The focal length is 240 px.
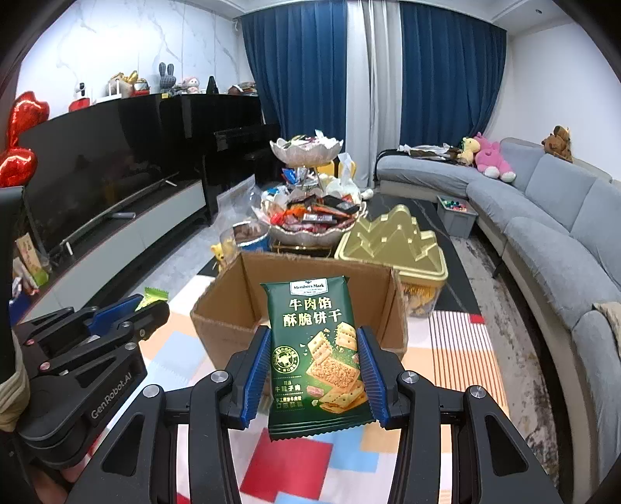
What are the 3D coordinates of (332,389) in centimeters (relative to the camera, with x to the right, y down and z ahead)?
(0.8, 5.7, 10.1)

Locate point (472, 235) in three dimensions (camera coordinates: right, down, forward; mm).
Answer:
(1206, -240, 1526)

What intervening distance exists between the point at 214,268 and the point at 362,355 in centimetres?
55.5

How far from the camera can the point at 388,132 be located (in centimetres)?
217.2

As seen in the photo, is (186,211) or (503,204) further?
(186,211)

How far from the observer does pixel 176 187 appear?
1460 millimetres

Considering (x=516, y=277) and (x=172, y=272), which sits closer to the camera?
(x=516, y=277)

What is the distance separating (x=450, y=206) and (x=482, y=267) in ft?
1.752

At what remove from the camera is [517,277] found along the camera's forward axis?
2.808 feet

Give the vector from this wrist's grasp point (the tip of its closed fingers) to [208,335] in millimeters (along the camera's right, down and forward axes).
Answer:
(-120, 40, 114)

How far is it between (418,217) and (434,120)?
77.08 inches

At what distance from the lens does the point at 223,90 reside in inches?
78.18

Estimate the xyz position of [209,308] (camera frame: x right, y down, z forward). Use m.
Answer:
(-0.131, 0.052, 0.275)

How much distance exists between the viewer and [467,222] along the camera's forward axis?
4.635ft

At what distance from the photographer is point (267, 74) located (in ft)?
6.556

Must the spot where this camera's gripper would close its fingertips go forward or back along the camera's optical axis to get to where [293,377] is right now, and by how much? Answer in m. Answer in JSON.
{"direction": "back", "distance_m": 0.025}

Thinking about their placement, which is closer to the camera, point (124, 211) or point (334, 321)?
point (334, 321)

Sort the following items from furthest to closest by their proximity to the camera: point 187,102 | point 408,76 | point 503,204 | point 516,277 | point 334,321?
point 408,76
point 187,102
point 503,204
point 516,277
point 334,321

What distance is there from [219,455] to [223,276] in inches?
11.24

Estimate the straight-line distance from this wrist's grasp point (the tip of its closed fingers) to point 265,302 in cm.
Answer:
27.7

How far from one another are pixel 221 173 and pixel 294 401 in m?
2.017

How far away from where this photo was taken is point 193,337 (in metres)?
0.395

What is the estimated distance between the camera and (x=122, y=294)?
1069 millimetres

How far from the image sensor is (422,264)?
0.375m

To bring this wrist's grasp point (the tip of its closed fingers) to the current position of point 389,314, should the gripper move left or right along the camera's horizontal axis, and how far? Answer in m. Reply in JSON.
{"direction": "right", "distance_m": 0.102}

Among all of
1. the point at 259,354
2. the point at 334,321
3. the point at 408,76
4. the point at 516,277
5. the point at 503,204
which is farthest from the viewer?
the point at 408,76

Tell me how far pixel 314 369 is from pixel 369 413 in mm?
34
